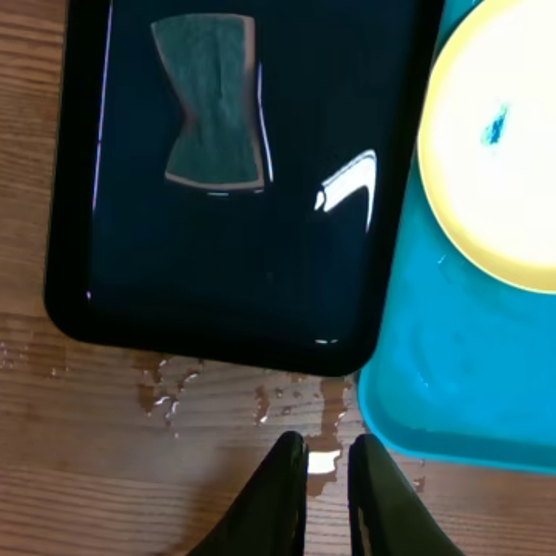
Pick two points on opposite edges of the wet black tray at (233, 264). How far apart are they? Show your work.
Physical span: about 19.0 cm
Opposite edges: (56, 155), (403, 190)
Span in pixels = sqrt((403 - 56)^2 + (190 - 155)^2) = 349 px
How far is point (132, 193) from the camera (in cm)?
30.0
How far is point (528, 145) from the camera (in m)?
0.309
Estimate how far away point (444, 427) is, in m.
0.346
